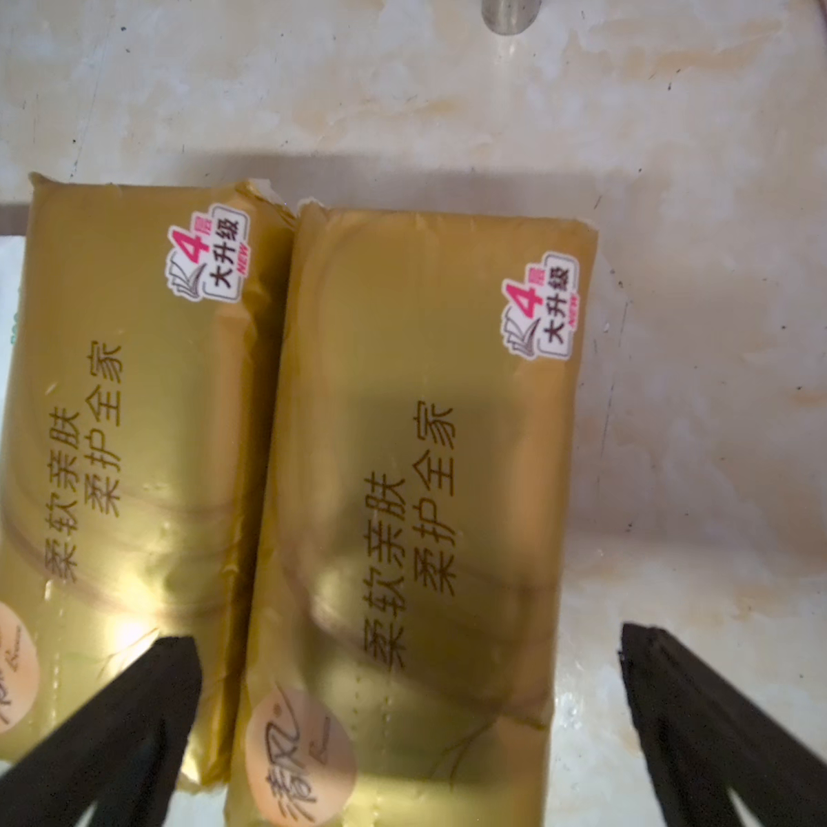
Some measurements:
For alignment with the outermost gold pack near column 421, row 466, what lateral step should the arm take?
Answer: right: 3 mm
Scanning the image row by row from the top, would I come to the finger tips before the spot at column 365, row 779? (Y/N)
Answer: Y
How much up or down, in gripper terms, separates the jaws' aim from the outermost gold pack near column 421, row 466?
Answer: up: 25 mm
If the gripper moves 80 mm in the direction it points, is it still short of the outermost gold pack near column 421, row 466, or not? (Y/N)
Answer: N
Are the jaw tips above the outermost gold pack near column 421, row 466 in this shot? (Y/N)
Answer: N
